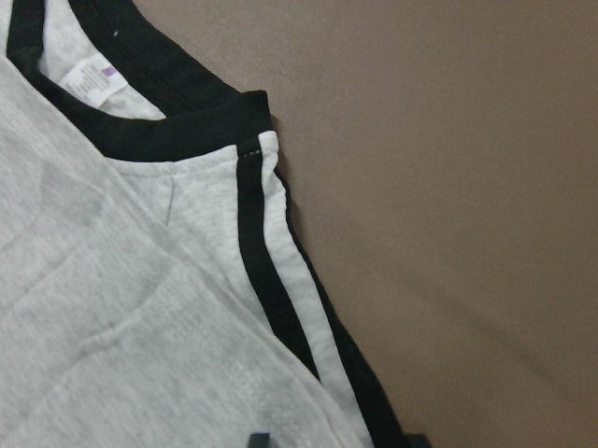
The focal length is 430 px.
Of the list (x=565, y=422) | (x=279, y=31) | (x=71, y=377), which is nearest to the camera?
(x=565, y=422)

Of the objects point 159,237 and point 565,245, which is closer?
point 565,245

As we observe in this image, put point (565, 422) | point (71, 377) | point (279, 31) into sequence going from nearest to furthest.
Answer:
point (565, 422) < point (71, 377) < point (279, 31)

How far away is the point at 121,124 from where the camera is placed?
0.661ft

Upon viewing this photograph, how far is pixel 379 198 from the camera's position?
0.174m

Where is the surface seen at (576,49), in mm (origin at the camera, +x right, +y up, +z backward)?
(114, 72, -177)

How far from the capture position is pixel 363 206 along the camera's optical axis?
174mm

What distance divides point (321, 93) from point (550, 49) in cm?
9.7

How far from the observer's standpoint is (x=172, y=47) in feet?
0.682

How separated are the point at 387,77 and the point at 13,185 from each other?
177mm

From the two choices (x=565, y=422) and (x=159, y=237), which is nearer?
(x=565, y=422)

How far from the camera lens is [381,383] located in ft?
0.517

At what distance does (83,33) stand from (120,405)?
0.592ft

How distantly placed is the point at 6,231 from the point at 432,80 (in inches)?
7.87

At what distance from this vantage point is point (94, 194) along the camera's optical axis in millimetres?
191

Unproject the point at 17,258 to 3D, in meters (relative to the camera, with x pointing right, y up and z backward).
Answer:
(-0.125, -0.016, -0.191)

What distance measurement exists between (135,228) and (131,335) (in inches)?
1.75

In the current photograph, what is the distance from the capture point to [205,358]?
0.169 metres

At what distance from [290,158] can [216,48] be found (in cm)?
6.8

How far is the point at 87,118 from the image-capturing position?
0.205m

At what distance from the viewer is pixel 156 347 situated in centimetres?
17.3

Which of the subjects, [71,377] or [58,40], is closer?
[71,377]

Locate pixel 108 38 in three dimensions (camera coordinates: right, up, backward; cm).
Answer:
(-9.5, 9.2, -21.5)
